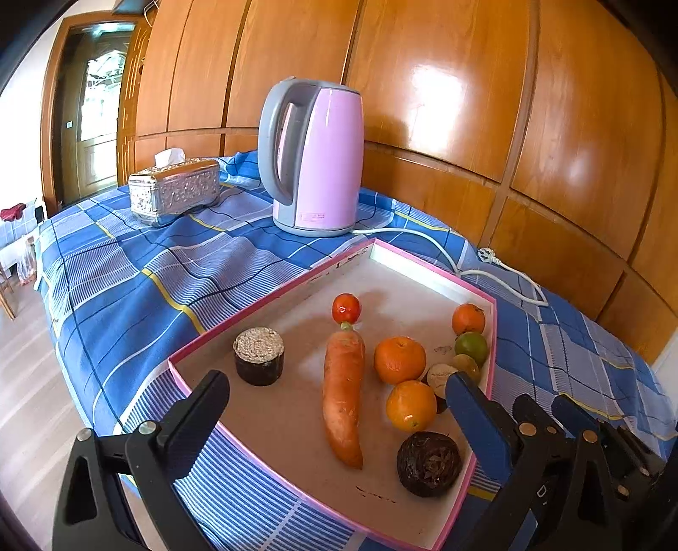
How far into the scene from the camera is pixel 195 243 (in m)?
0.340

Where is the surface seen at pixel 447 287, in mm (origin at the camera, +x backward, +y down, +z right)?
(-320, -10, 144)

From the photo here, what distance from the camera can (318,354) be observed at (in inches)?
8.13

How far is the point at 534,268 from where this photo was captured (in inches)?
17.75

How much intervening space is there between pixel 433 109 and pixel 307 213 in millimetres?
349

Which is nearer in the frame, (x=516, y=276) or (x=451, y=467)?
(x=451, y=467)

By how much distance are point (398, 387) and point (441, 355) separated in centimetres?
9.2

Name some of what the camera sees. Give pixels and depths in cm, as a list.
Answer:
- dark wrinkled fruit (429,464): 11.9 cm
- pink kettle (318,157): 33.2 cm
- pink-rimmed tray (297,288): 24.1 cm
- silver tissue box (174,191): 37.5 cm
- carrot (343,394): 15.4 cm
- small tomato (346,308): 22.6 cm

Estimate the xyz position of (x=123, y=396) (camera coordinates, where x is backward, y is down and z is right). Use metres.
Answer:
(-0.133, 0.074, -0.157)

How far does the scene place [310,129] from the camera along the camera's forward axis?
30.7cm

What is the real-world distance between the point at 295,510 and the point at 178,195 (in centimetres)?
49.0

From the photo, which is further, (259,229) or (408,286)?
(259,229)

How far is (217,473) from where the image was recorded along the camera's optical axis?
114mm

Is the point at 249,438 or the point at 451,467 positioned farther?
the point at 249,438

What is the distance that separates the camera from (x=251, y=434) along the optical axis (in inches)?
5.54

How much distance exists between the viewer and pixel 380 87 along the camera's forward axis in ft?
1.379

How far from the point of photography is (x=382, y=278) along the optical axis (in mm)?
326

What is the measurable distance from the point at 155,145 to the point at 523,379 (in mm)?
1358
